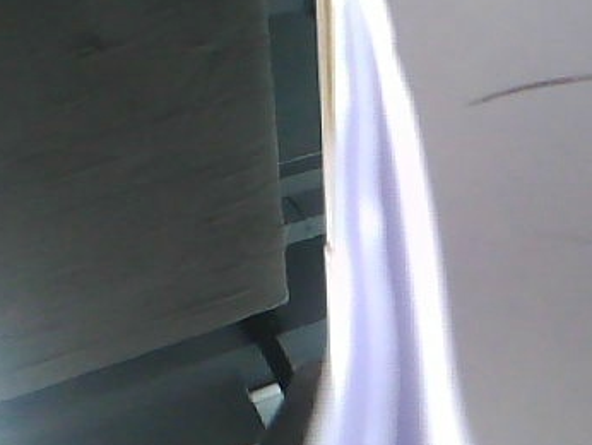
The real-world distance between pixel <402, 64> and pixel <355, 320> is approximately twelve centimetres.
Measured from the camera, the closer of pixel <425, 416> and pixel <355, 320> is pixel <355, 320>.
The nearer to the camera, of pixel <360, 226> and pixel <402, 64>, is pixel <360, 226>.
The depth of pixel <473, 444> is twenty-four centimetres.
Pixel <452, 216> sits twenty-two centimetres from the camera.
